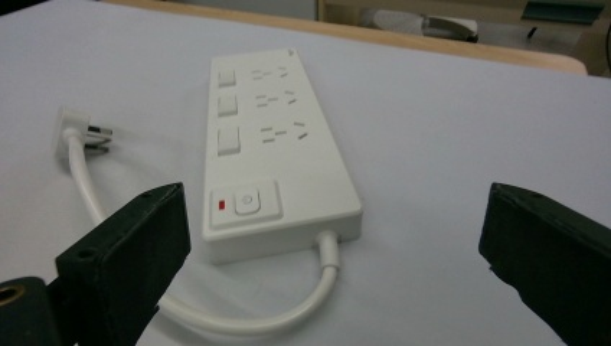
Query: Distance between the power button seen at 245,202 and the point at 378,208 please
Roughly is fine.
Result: 8 cm
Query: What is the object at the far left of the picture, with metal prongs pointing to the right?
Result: A white electrical plug
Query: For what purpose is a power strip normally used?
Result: It is normally used to supply electricity to several devices from a single wall outlet.
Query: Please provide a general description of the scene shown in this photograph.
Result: A white power strip with a row of switches and sockets rests on a pale, flat surface, with its cord curving around to a plug on the left. Dark gripper fingers are visible at the left and right edges of the picture. A wooden edge and some partly visible items appear in the background.
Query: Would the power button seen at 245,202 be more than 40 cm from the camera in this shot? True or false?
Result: False
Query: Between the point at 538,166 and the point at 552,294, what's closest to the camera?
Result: The point at 552,294
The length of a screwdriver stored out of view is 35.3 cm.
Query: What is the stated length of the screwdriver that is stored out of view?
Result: 35.3 cm
